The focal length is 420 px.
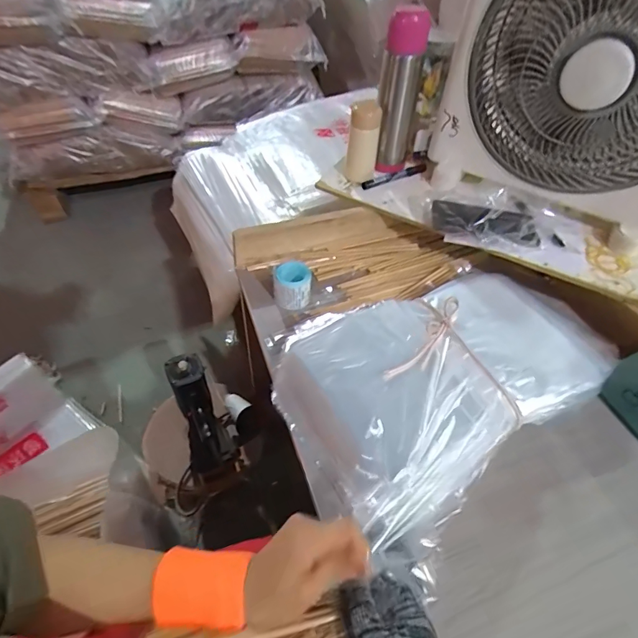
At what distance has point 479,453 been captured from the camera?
17.34 inches

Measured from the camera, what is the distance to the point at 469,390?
48.1 centimetres

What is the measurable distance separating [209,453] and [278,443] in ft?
0.664

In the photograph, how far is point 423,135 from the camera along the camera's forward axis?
0.741 metres

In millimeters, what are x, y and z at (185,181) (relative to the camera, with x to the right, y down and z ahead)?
(-341, -352, 1069)

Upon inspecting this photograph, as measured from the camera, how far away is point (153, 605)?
335 millimetres

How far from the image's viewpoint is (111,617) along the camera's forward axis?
0.339 meters

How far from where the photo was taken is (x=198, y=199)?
103.6cm

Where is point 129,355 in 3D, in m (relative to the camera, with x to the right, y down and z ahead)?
(-0.504, 0.098, 1.109)

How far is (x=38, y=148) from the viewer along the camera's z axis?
1.343 metres

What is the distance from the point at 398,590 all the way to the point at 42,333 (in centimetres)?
117.6

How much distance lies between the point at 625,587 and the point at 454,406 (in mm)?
236

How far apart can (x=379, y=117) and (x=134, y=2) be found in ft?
3.348

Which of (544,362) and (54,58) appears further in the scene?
(54,58)

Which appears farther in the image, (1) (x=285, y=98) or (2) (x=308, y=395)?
(1) (x=285, y=98)

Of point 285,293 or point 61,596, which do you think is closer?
point 61,596

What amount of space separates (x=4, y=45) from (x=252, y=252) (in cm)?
103.0

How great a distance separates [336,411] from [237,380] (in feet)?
2.249

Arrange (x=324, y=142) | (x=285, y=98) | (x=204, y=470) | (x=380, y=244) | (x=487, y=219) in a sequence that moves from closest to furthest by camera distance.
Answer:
1. (x=487, y=219)
2. (x=380, y=244)
3. (x=204, y=470)
4. (x=324, y=142)
5. (x=285, y=98)

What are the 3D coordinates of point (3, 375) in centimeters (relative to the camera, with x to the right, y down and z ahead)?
(-77.0, 13.9, 102.1)

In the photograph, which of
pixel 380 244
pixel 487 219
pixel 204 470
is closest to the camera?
pixel 487 219

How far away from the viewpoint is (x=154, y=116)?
135.0cm

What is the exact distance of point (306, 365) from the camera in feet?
1.731
